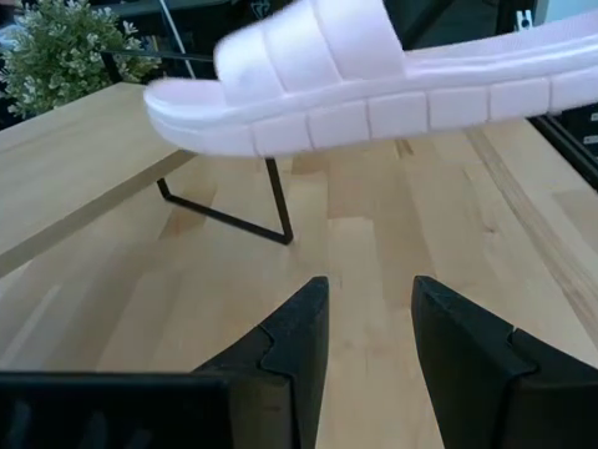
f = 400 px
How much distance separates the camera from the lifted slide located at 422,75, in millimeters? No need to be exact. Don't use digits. one hundred fifty-four millimetres
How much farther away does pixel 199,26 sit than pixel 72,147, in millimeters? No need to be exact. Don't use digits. seven hundred fifty-six millimetres
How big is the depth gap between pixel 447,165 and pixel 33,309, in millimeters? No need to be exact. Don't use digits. one hundred eight millimetres
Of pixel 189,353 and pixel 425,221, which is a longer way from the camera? pixel 425,221
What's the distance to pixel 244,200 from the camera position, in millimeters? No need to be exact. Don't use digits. five hundred thirty-two millimetres
